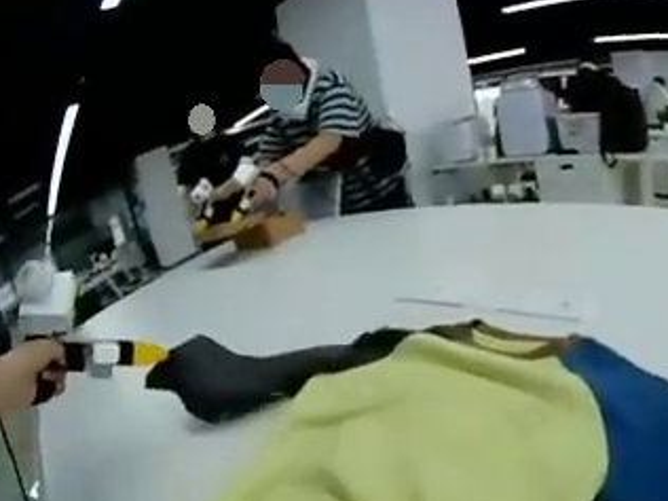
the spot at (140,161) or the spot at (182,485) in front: spot at (182,485)
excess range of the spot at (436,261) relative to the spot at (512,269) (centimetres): 15
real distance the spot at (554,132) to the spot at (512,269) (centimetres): 198
